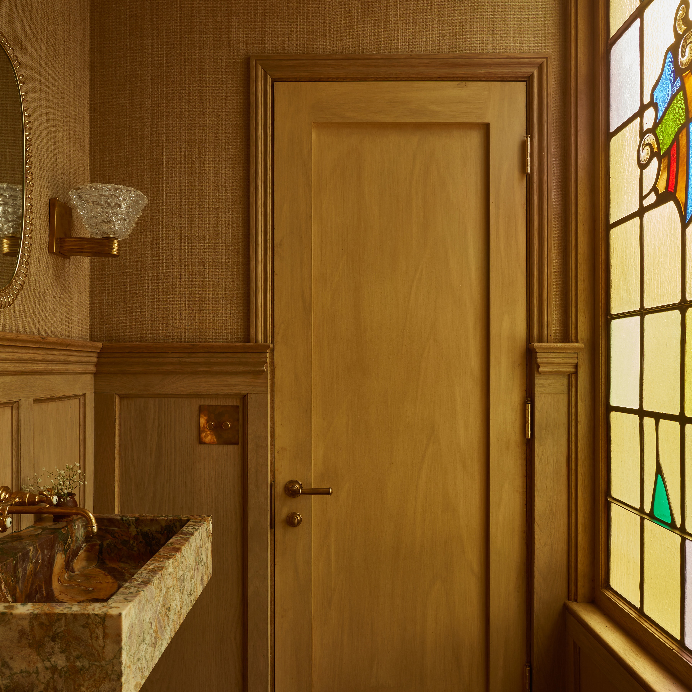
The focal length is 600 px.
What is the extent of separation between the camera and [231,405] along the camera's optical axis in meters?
1.98

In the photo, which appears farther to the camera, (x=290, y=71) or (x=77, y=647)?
(x=290, y=71)

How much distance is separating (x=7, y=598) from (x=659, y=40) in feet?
6.48

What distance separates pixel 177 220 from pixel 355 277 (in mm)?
619

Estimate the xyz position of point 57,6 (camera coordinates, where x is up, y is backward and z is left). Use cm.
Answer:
(101, -178, 86)

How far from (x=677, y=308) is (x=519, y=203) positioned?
70cm

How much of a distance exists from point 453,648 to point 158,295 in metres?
1.51

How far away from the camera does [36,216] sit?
5.43 feet

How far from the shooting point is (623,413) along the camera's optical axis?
5.81 ft

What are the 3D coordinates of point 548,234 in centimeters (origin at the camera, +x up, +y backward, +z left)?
(37, -197, -66)

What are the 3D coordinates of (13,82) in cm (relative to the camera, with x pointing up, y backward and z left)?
(66, -151, 84)

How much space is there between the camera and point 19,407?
1520 mm

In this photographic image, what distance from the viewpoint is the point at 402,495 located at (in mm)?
1979

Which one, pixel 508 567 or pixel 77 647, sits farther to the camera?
pixel 508 567

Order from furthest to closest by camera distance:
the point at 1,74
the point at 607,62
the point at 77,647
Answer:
the point at 607,62 > the point at 1,74 > the point at 77,647

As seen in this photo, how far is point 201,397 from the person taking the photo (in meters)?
1.98

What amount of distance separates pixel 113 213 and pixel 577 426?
1568mm

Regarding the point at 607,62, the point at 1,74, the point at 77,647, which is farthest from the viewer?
the point at 607,62

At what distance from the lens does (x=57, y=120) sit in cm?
178

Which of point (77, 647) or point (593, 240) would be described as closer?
point (77, 647)

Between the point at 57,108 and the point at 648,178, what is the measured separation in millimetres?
1707

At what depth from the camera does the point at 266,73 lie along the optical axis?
78.5 inches

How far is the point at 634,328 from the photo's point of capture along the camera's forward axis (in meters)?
1.69
